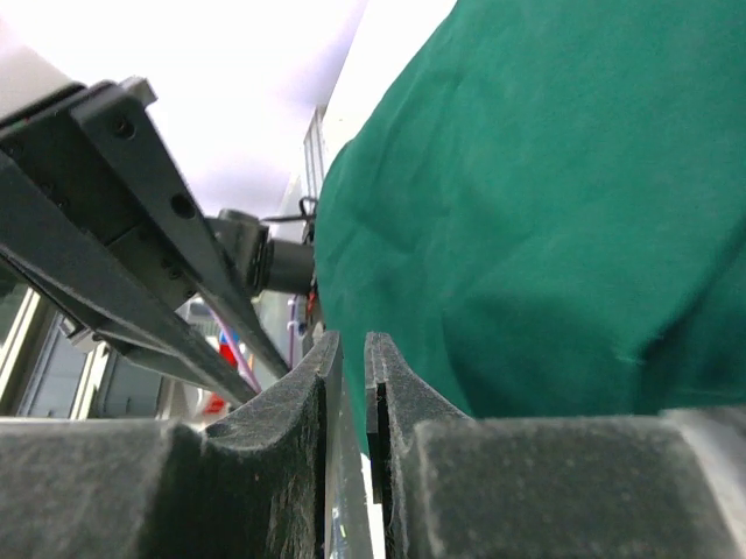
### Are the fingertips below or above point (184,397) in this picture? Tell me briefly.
The fingertips appear above point (184,397) in the picture.

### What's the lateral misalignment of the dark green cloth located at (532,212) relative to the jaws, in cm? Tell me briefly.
Just about 5.6 centimetres to the right.

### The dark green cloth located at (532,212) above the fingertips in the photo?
Yes.

